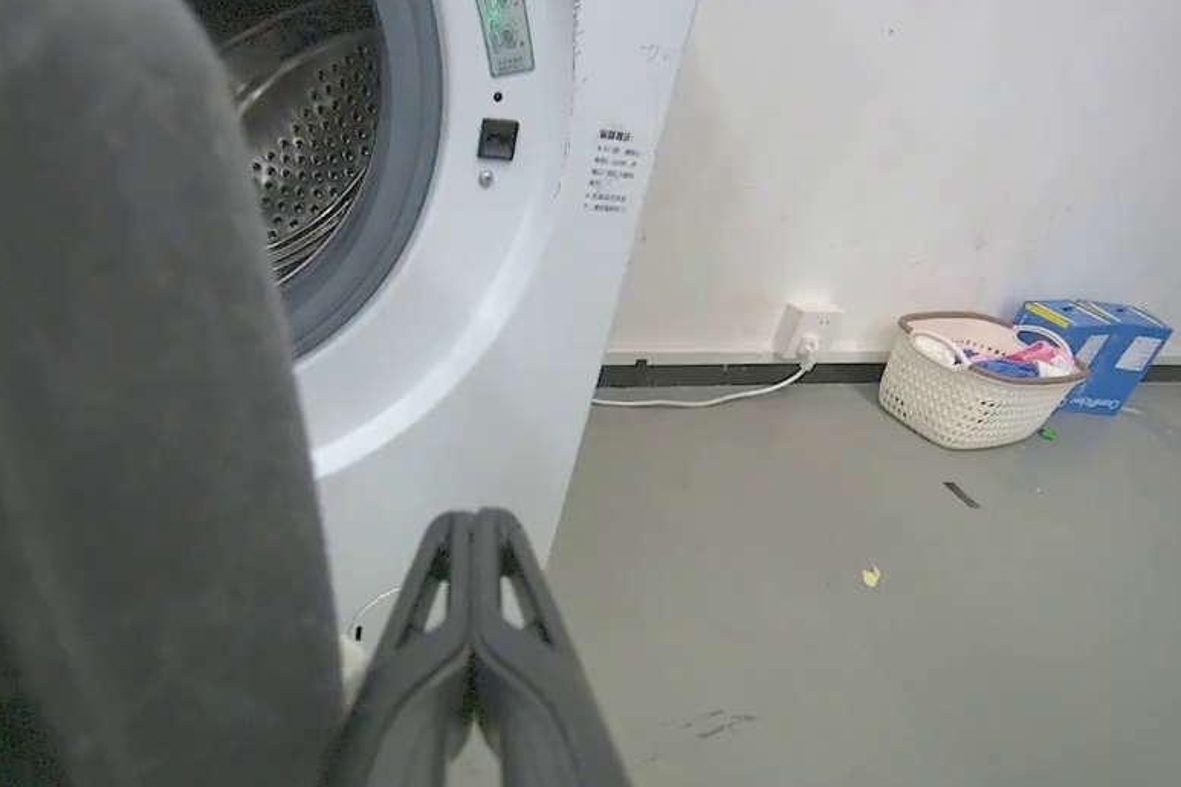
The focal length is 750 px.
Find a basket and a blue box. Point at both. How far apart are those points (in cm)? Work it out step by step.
Basket: pixel (970, 407), depth ≈ 118.7 cm
Blue box: pixel (1114, 335), depth ≈ 128.9 cm
Difference in the image plane ≈ 36.4 cm
Depth difference = 128.9 - 118.7 = 10.2 cm
Distance = sqrt(difference in the image plane^2 + depth difference^2) = sqrt(36.4^2 + 10.2^2) = 37.8 cm
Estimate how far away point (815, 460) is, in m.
1.140
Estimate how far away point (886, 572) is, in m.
0.946
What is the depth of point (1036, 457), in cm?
124.2
